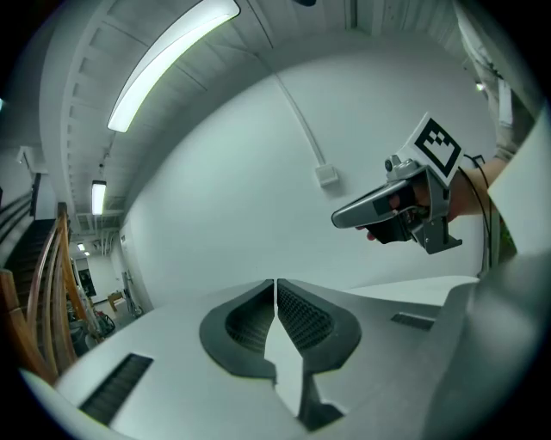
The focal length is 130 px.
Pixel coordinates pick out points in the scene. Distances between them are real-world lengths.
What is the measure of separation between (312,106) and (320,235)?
0.714 meters

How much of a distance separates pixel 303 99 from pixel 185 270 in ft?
5.260

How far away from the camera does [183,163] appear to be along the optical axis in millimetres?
941

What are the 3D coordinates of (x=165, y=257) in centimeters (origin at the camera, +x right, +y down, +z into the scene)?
(-120.6, 42.2, 114.4)

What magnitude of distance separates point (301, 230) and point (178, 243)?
1.103m

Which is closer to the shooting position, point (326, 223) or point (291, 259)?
point (326, 223)

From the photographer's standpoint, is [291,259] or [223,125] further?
[223,125]

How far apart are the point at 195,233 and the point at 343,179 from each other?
3.489 ft

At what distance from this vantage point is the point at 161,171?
1090mm

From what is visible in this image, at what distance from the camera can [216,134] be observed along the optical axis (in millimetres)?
803

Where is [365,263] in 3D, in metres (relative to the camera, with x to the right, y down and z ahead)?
(0.439, 0.219, 0.547)

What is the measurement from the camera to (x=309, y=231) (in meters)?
0.633

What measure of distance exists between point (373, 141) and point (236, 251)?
987mm

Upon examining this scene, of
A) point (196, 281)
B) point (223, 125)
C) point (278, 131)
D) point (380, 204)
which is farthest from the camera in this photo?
point (196, 281)

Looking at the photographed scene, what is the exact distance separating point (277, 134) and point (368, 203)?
2.325 feet

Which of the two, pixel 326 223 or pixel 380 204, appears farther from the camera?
pixel 326 223

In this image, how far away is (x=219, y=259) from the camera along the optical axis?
0.852 metres

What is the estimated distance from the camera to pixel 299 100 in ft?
1.956

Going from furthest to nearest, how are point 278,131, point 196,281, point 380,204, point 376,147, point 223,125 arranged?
1. point 196,281
2. point 223,125
3. point 278,131
4. point 376,147
5. point 380,204

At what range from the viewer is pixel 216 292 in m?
0.893

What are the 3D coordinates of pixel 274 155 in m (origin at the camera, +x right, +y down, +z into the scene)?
(-0.009, -0.351, 0.669)

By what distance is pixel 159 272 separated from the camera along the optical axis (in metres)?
1.258

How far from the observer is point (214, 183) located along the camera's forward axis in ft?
2.693
